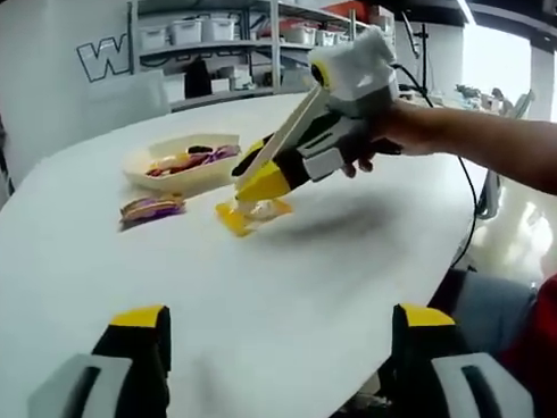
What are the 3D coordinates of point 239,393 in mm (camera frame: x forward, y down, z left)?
(110, 109, 23)

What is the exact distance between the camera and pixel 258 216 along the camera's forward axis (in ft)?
0.869

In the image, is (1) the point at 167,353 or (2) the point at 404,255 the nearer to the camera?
(1) the point at 167,353

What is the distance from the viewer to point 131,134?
0.727 metres

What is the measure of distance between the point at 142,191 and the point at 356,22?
4148 millimetres

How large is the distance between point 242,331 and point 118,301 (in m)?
0.113

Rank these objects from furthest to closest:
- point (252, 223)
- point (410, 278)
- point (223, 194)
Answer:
point (223, 194) → point (252, 223) → point (410, 278)

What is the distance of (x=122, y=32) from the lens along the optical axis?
159.9cm

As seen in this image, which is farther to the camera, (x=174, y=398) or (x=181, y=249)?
(x=181, y=249)

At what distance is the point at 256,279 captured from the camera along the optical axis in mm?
189

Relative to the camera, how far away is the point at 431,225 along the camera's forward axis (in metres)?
0.237

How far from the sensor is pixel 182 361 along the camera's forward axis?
0.125 metres

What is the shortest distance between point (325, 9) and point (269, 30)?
1383 millimetres

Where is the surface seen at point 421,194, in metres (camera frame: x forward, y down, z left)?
(0.296, -0.019, -0.201)

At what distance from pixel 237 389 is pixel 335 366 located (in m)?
0.062

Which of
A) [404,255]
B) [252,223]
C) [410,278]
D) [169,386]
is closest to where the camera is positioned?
[169,386]

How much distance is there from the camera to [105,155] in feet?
1.777

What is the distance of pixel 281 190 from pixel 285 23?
11.286 feet

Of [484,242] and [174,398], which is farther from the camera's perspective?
[484,242]

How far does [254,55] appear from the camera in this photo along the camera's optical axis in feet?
8.535

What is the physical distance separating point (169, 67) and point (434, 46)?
5.089 meters

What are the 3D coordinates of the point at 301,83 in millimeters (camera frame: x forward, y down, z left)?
(2450, -1418, -263)

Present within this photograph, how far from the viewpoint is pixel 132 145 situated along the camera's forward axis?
57.5 centimetres
